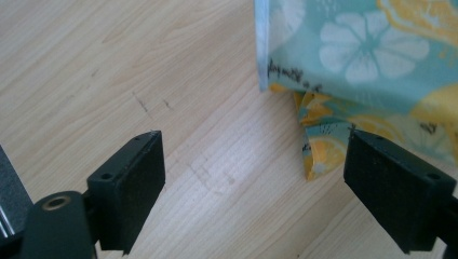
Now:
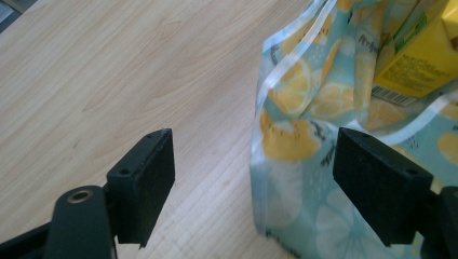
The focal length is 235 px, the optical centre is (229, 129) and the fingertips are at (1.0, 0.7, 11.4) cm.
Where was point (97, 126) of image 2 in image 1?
[116, 56]
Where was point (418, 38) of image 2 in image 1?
out of view
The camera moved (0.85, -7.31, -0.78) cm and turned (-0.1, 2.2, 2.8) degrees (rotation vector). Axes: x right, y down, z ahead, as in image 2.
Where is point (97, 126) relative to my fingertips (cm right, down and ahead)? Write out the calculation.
Match in image 1: (116, 56)
Lens distortion: small
With the camera's turn undone = (116, 56) rotated by (0.1, -2.2, -2.8) degrees = (101, 60)
Parallax in y = 60 - 126 = -66 px
Pixels from centre = 60 - 129 = -69 px
Depth = (focal length × move down - pixels from centre × move ahead) / parallax = (235 × (-7.31) - (-69) × (-0.78)) / (-66) = (-1717.85 - 53.82) / (-66) = -1771.67 / (-66) = 26.8 cm
Right of the camera = (x - centre x) × depth / focal length = (97 - 229) × 26.8 / 235 = -15.1 cm
Down from the camera = (y - centre y) × depth / focal length = (126 - 129) × 26.8 / 235 = -0.3 cm
Offset = (right, down, depth) - fingertips = (-15.1, -0.3, 26.8) - (1.0, 0.7, 11.4) = (-16.1, -1.0, 15.4) cm
Between the fingers? no
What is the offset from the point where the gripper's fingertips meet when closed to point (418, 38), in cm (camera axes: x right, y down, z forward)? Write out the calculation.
Match in image 1: out of view, so can't triangulate
Estimated depth ≈ 15.0 cm
Right of the camera ≈ 12.2 cm
Down from the camera ≈ -5.9 cm
Offset = (right, down, depth) - fingertips = (12.2, -5.9, 15.0) - (1.0, 0.7, 11.4) = (11.2, -6.6, 3.6) cm
Between the fingers? no
